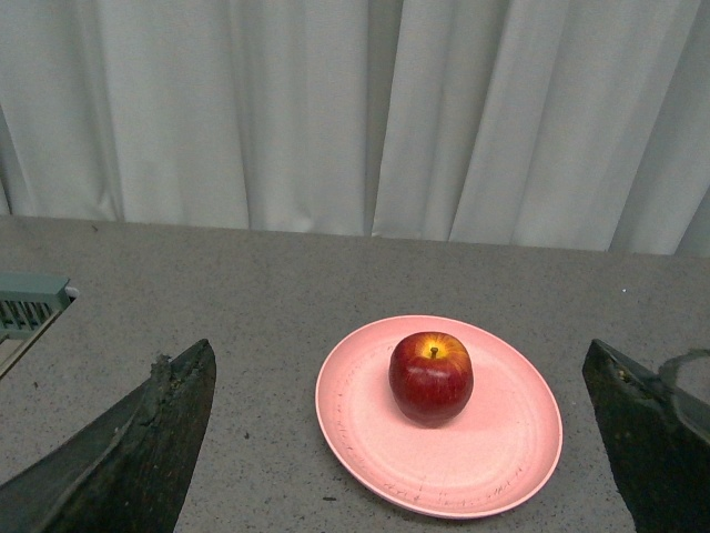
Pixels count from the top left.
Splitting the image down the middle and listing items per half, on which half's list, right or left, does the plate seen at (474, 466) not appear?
Left
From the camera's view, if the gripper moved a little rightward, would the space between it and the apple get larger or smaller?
Smaller
